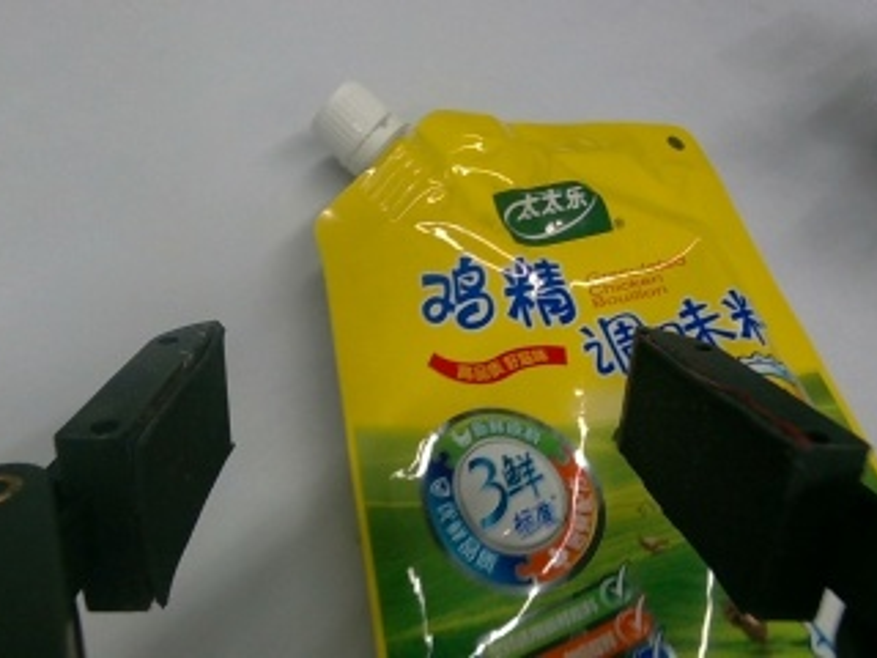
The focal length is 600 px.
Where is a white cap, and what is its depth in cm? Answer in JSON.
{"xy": [357, 124], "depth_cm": 16.8}
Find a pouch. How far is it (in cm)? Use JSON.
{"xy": [552, 371], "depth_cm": 15.7}
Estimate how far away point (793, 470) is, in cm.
6.5
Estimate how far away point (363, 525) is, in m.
0.127
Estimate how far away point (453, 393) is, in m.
0.148
